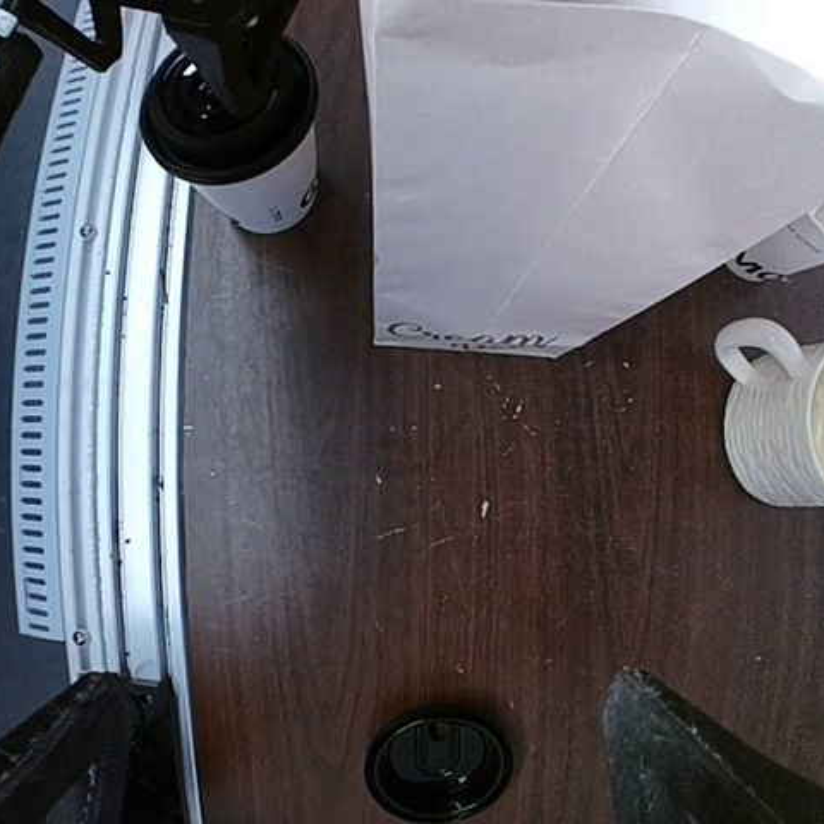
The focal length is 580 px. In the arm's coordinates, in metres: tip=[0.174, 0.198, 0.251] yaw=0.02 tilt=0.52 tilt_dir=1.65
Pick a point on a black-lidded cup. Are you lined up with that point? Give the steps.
Black-lidded cup: at (251, 163)
Going straight down, the gripper lands at: (381, 544)
Gap right in the picture ≈ -0.053 m
Gap up in the picture ≈ 0.180 m
Picture right, in the arm's axes = (cos(yaw), sin(yaw)) = (cos(0.02), sin(0.02)) = (1.000, 0.020)
Picture up, in the arm's axes = (-sin(yaw), cos(yaw)) = (-0.020, 1.000)
Move = gap right × picture right + gap up × picture up = -0.053 × (1.000, 0.020) + 0.180 × (-0.020, 1.000) = (-0.057, 0.179) m
Target = tip + move = (0.174, 0.198) + (-0.057, 0.179) = (0.117, 0.377) m
Distance to move = √((-0.057)² + 0.179²) = 0.188 m
Lined up (within 0.02 m)? 0.188 ≥ 0.02, so no
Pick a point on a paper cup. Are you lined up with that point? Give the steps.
Paper cup: at (804, 244)
Going straight down, the gripper lands at: (381, 544)
Gap right in the picture ≈ 0.238 m
Gap up in the picture ≈ 0.154 m
Picture right, in the arm's axes = (cos(yaw), sin(yaw)) = (cos(0.02), sin(0.02)) = (1.000, 0.020)
Picture up, in the arm's axes = (-sin(yaw), cos(yaw)) = (-0.020, 1.000)
Move = gap right × picture right + gap up × picture up = 0.238 × (1.000, 0.020) + 0.154 × (-0.020, 1.000) = (0.235, 0.159) m
Target = tip + move = (0.174, 0.198) + (0.235, 0.159) = (0.409, 0.357) m
Distance to move = √(0.235² + 0.159²) = 0.284 m
Lined up (within 0.02 m)? 0.284 ≥ 0.02, so no
